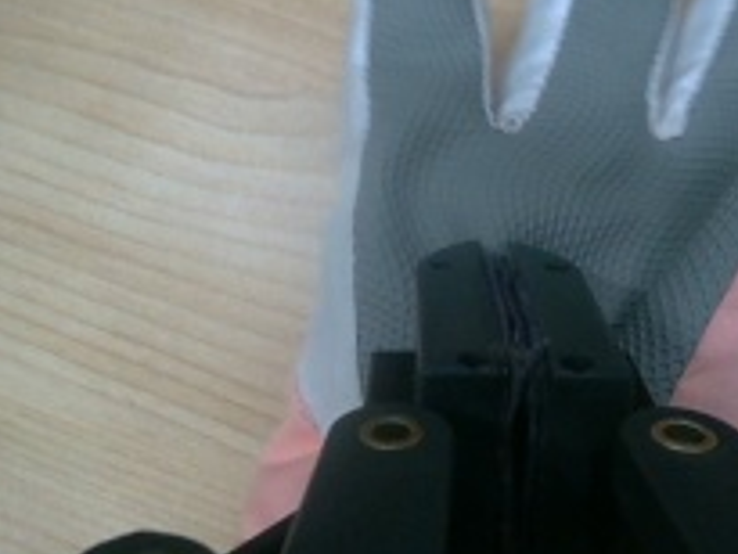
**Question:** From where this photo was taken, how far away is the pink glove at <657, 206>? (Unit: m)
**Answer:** 0.151 meters.

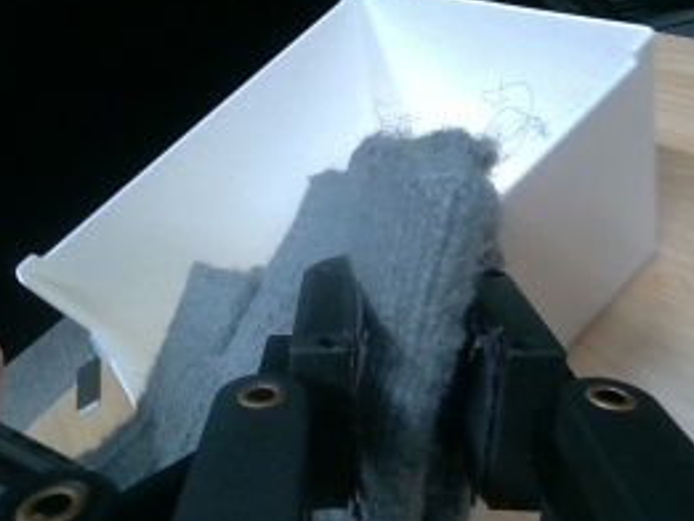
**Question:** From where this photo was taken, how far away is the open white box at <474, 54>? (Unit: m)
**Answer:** 0.339 meters.

